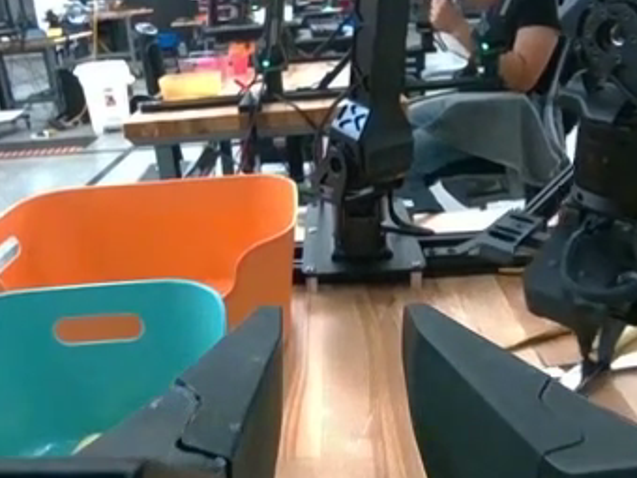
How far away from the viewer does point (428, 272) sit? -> 0.643 m.
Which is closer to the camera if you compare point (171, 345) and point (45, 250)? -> Point (171, 345).
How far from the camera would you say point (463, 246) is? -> 0.658 m.
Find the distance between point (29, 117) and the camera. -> 5.240 m.
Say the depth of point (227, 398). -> 0.069 m.
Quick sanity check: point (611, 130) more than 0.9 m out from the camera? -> No.
